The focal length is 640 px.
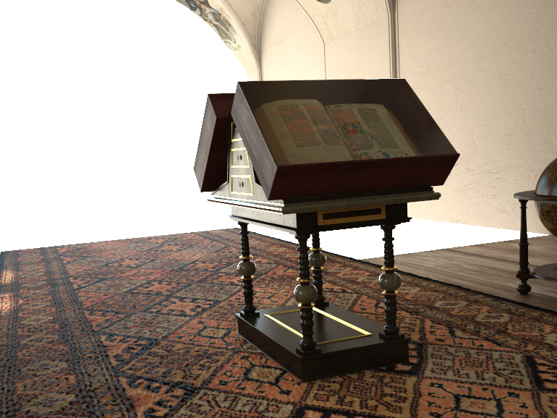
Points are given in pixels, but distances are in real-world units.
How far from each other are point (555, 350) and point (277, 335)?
1.95 m

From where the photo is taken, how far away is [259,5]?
1990 cm

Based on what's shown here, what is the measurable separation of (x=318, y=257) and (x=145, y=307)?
2.12 m

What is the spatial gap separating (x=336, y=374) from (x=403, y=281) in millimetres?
3082

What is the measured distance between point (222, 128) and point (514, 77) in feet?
24.0

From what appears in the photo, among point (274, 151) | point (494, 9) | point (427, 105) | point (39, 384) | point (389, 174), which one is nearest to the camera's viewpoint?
point (274, 151)

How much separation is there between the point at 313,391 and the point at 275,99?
1844 mm

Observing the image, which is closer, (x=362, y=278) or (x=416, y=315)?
(x=416, y=315)

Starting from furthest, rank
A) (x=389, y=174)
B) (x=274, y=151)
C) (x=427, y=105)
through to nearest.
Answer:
(x=427, y=105)
(x=389, y=174)
(x=274, y=151)

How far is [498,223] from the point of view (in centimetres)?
1110

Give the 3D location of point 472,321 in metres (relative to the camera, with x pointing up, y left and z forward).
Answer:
(-0.93, -1.61, 5.31)

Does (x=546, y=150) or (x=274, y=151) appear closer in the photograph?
(x=274, y=151)

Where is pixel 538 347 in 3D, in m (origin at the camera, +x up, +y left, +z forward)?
(-0.98, -1.85, 4.54)

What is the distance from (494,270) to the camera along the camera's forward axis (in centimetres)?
753

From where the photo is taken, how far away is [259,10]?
2003 centimetres

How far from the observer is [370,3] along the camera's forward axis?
14.0 metres

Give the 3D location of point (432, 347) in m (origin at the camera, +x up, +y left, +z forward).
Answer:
(-1.02, -1.13, 4.68)

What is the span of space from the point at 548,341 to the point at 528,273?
168 cm

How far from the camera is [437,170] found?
13.5 feet

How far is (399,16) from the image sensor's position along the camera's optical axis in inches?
528

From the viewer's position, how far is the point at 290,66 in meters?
18.7

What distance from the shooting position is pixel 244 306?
17.1 feet
